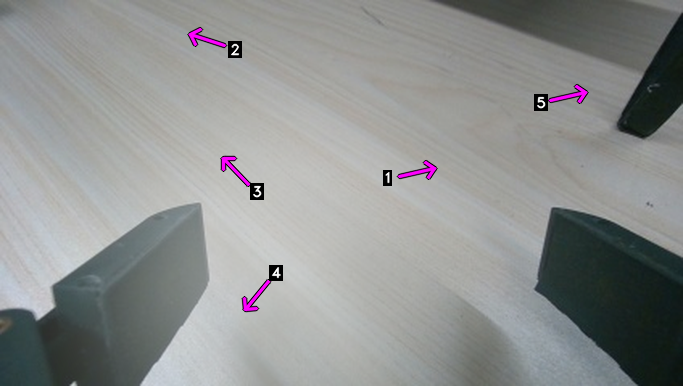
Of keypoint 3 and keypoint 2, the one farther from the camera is keypoint 2.
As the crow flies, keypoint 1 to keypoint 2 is twenty-one centimetres.
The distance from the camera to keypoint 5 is twenty-one centimetres.
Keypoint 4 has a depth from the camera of thirteen centimetres.
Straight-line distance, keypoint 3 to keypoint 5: twenty-one centimetres.
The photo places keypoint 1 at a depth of seventeen centimetres.
